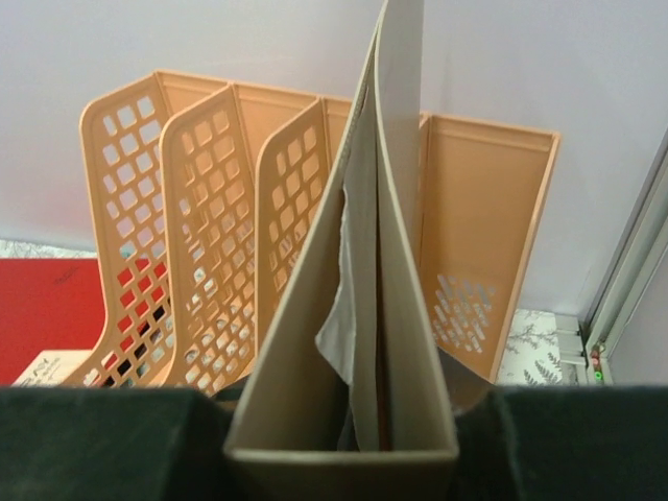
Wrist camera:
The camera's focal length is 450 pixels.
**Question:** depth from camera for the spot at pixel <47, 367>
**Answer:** 45.7 cm

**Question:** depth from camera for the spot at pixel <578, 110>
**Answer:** 36.9 cm

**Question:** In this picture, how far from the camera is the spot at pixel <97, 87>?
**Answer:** 48.1 cm

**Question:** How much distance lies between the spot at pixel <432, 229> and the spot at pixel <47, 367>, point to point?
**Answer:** 39.6 cm

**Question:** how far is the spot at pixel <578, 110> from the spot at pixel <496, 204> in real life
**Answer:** 15.0 cm

